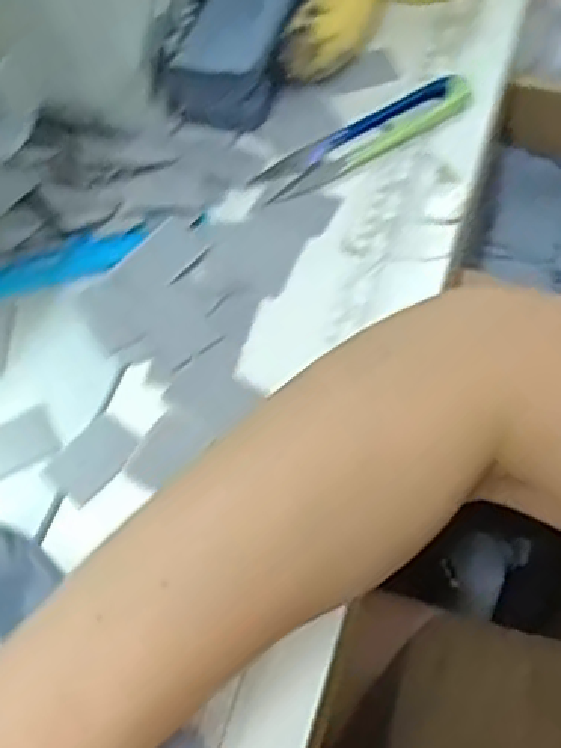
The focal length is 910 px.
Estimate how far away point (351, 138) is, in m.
0.451
